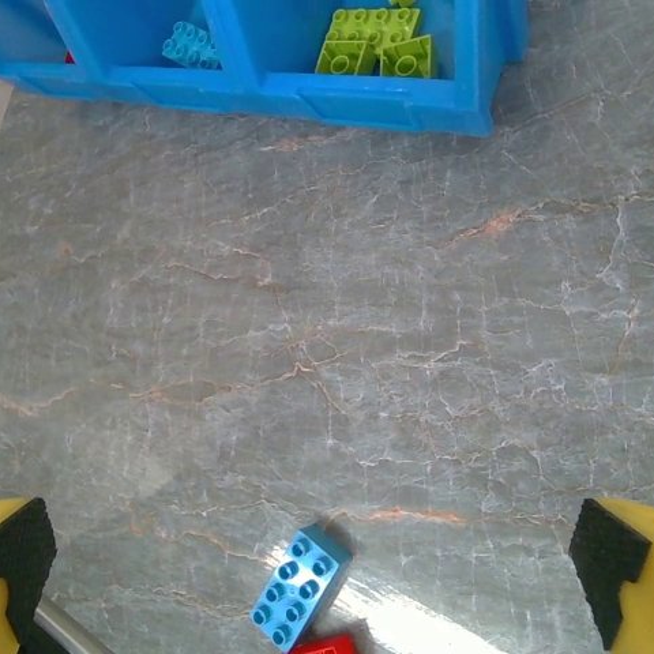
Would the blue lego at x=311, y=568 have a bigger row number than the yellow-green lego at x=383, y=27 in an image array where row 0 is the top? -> yes
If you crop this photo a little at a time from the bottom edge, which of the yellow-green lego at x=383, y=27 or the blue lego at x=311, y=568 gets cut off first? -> the blue lego
